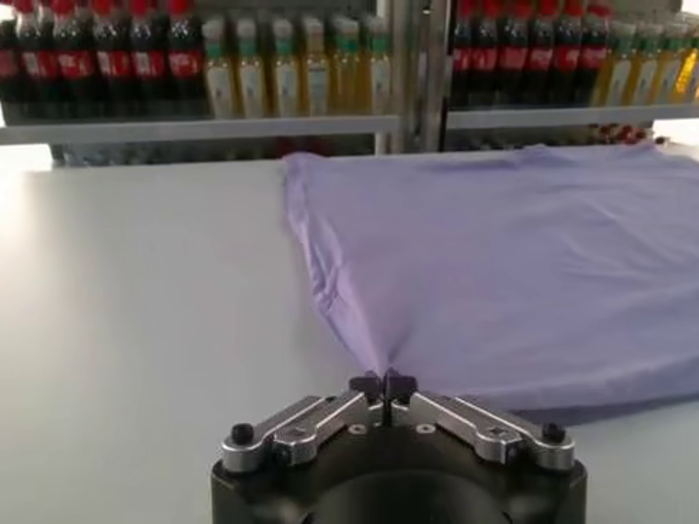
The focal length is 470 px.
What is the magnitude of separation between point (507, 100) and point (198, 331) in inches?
42.48

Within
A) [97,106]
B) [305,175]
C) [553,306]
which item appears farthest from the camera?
[97,106]

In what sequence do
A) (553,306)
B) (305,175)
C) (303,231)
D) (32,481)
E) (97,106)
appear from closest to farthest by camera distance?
(32,481) < (553,306) < (303,231) < (305,175) < (97,106)

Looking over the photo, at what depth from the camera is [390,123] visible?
42.84 inches

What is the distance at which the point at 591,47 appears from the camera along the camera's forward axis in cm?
112.4

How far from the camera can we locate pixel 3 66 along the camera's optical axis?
926 millimetres

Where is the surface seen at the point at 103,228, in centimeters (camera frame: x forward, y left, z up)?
(42.1, 22.1, 3.0)

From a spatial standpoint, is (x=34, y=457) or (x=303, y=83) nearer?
(x=34, y=457)

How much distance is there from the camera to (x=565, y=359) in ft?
0.90

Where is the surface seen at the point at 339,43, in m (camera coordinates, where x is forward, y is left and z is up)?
(1.037, 0.022, 0.479)

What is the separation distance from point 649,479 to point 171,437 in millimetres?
228

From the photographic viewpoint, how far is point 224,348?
0.29m

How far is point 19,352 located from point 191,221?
0.19m

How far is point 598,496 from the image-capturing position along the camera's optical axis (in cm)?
20.6

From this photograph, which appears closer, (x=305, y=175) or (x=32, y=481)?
(x=32, y=481)

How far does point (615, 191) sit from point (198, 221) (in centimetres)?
44.4

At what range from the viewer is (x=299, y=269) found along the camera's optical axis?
366 mm

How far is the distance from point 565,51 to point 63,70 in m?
1.11

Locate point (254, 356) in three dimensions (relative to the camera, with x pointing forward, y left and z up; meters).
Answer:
(0.280, 0.057, -0.057)

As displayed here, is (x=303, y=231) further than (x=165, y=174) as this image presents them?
No

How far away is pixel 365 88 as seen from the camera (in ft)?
3.54

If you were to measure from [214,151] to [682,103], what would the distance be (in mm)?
1241

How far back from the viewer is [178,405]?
0.809ft
